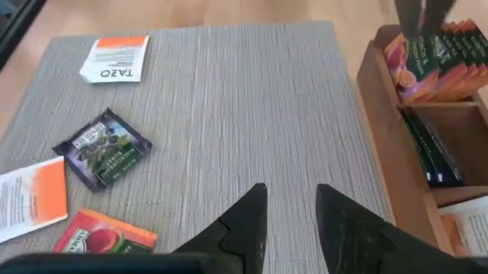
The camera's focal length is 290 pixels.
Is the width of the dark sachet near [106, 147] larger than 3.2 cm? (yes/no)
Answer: yes
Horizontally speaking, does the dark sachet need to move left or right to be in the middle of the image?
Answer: right
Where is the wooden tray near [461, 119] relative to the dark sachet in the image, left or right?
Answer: right
